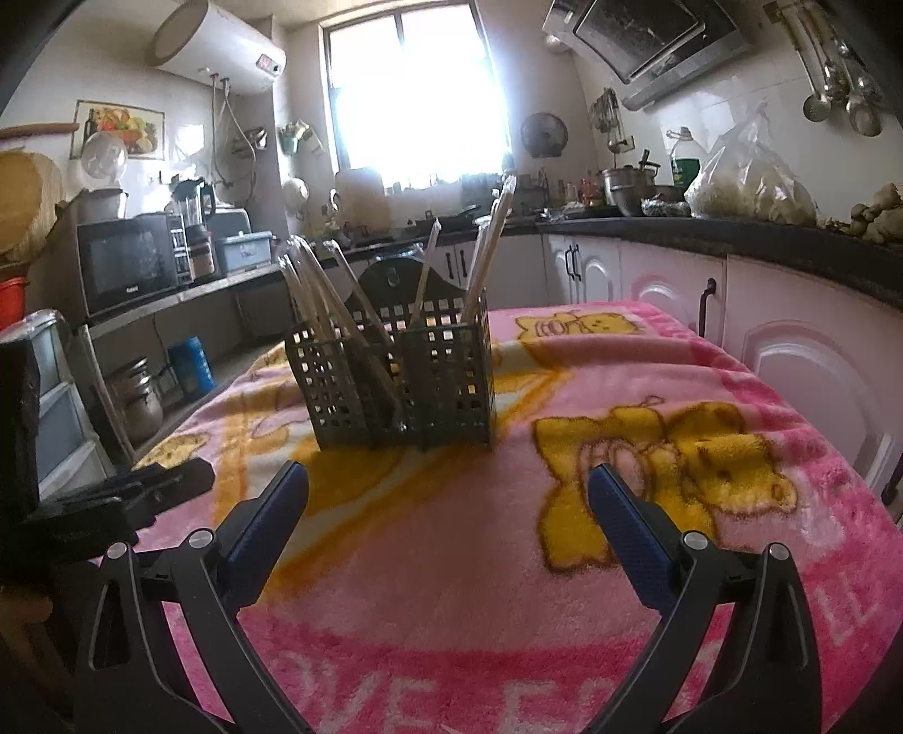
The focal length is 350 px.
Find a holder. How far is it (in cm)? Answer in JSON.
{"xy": [440, 363], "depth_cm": 26.8}
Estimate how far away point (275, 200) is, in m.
1.666
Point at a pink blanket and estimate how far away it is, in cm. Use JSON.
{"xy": [452, 589], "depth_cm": 16.6}
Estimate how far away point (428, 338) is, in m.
0.262
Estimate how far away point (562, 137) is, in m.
1.689
